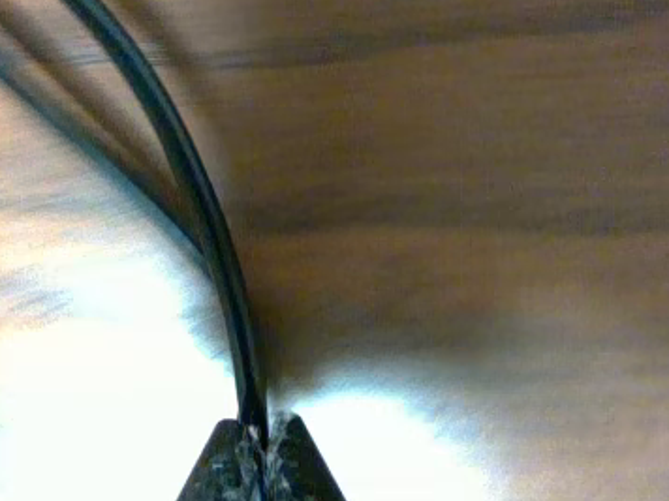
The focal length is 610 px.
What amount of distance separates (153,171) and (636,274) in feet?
0.252

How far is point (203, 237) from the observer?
98 mm

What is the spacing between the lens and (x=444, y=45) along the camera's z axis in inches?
3.61

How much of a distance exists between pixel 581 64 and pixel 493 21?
0.046 ft

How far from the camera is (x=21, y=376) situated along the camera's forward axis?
4.18 inches

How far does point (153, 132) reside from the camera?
0.095 m

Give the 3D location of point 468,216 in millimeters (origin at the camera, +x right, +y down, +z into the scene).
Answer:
(20, -5, 98)

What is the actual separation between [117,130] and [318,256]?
3.8cm

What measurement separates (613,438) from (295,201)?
0.066m

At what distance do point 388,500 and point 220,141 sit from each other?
0.070 metres

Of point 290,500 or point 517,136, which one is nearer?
point 290,500

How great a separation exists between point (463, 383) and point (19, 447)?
3.29 inches

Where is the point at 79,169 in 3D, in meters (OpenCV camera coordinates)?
(-0.042, -0.013, 0.097)

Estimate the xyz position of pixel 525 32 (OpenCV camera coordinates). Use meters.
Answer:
(0.027, -0.031, 0.091)

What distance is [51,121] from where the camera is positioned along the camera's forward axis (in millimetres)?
95

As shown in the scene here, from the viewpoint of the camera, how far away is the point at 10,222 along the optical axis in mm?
99

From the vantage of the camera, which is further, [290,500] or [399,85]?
[399,85]

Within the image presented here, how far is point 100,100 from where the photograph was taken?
94mm

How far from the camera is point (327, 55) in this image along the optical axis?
0.302 feet

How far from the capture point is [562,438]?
0.352ft
